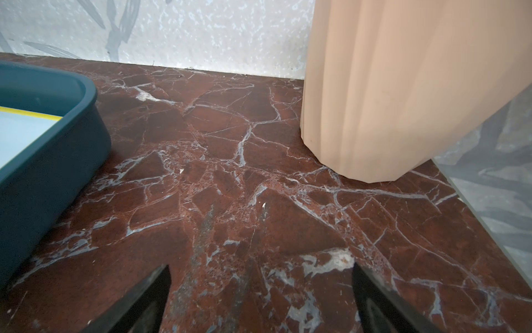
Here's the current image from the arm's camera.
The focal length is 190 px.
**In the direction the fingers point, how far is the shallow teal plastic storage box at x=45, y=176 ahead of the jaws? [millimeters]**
The shallow teal plastic storage box at x=45, y=176 is 59 millimeters ahead.

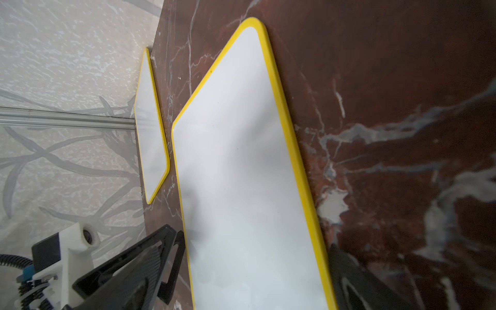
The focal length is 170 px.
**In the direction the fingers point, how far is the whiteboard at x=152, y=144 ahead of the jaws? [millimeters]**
The whiteboard at x=152, y=144 is 288 millimeters ahead.

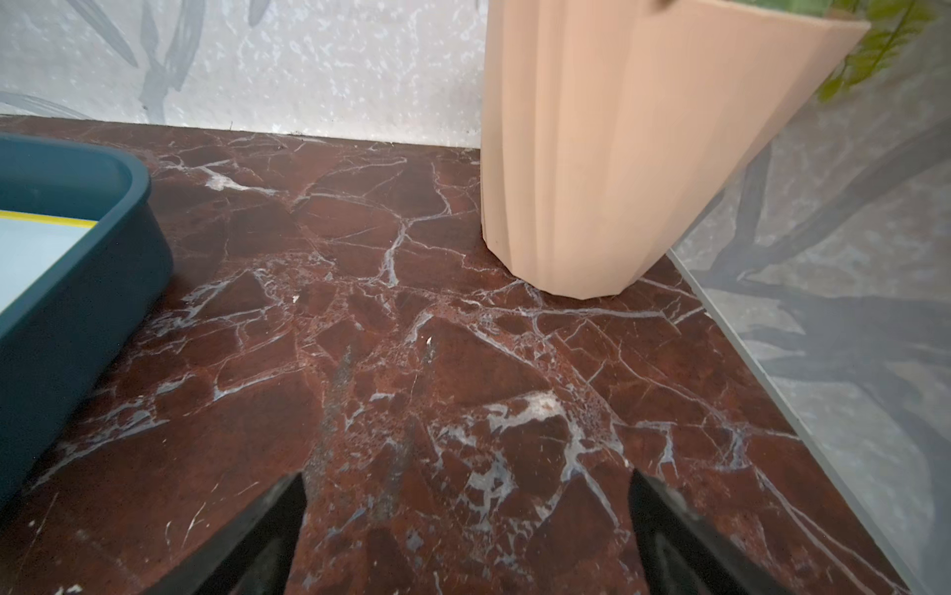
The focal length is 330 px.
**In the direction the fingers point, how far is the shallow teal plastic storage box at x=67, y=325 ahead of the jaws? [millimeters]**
The shallow teal plastic storage box at x=67, y=325 is 71 millimeters ahead.

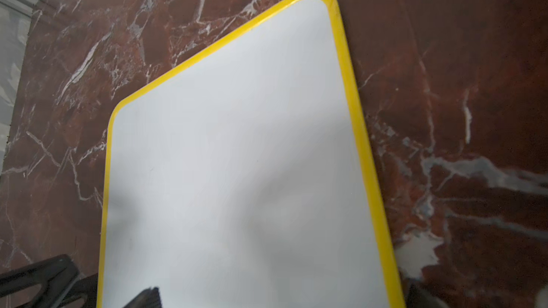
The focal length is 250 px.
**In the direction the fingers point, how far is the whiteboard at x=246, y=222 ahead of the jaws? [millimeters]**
The whiteboard at x=246, y=222 is 46 millimeters ahead.

